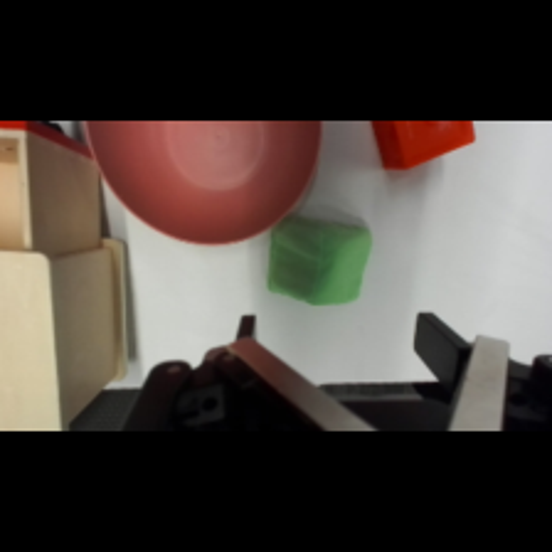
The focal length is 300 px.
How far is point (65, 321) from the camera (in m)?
0.23
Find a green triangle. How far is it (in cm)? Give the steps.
Pixel: (321, 259)
Endpoints: (271, 255), (363, 269)
Size in pixels = √((363 - 271)² + (269 - 255)²) = 93 px
Physical size ≈ 8.8 cm
Depth = focal length · physical size / size in pixels = 300 · 8.8 / 93 = 28.4 cm
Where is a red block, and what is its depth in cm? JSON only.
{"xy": [422, 139], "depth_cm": 22.7}
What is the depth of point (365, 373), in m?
0.36
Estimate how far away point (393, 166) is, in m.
0.26
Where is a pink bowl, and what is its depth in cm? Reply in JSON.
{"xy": [203, 173], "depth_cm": 28.3}
